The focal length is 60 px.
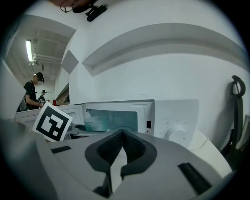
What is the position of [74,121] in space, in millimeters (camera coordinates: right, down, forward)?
(-252, 113, 234)

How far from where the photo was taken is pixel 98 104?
22.1cm

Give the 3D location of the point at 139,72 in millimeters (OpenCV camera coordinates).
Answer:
(110, -207, 424)

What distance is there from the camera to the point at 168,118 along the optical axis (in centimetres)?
9.5

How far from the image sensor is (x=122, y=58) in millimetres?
472

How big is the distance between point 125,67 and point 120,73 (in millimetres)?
70

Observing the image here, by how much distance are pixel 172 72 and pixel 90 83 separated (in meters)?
0.807

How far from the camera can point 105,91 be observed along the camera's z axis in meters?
0.579

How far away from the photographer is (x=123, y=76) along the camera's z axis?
480 millimetres

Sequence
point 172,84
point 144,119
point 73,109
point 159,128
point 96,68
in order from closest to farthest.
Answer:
point 159,128
point 144,119
point 73,109
point 172,84
point 96,68

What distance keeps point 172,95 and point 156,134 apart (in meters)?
0.360

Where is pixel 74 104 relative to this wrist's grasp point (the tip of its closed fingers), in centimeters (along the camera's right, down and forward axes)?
(-24.1, -2.8, 13.2)

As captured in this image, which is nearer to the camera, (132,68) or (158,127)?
(158,127)

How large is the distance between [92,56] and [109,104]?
0.597m

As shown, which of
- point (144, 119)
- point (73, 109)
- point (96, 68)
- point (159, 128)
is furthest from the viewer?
point (96, 68)

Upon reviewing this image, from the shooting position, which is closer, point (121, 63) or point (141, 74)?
point (141, 74)

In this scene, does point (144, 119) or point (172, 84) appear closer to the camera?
point (144, 119)

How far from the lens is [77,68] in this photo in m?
0.517

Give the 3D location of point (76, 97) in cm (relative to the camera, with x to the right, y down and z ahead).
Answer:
(-51.6, -2.4, 53.1)

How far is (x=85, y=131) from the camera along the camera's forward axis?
0.116 meters

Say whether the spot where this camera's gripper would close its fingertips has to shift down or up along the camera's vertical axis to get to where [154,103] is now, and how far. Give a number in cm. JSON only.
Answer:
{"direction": "up", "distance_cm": 4.5}

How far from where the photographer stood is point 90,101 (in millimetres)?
625

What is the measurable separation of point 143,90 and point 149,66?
18.4cm

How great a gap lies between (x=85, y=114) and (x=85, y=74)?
0.539 metres

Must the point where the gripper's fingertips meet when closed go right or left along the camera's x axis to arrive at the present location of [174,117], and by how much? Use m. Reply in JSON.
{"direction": "right", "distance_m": 0.101}

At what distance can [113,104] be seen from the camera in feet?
0.614

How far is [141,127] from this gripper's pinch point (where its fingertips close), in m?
0.075
